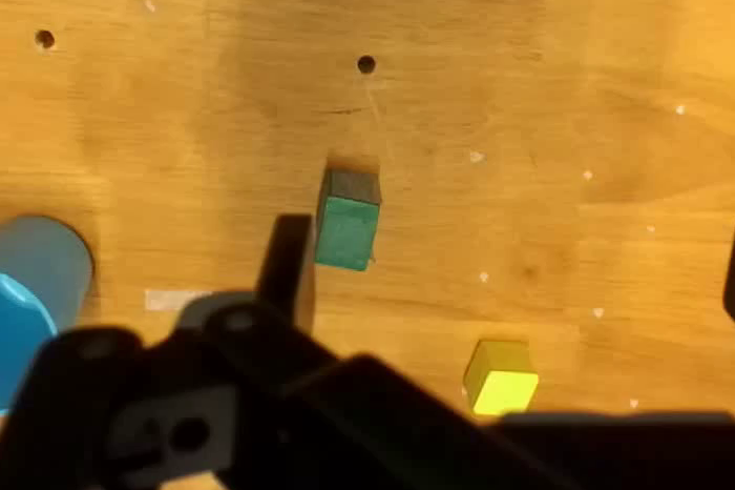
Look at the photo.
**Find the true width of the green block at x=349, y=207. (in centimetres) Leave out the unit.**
2.9

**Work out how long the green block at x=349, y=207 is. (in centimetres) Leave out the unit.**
5.1

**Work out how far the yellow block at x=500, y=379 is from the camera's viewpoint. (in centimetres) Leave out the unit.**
43.0

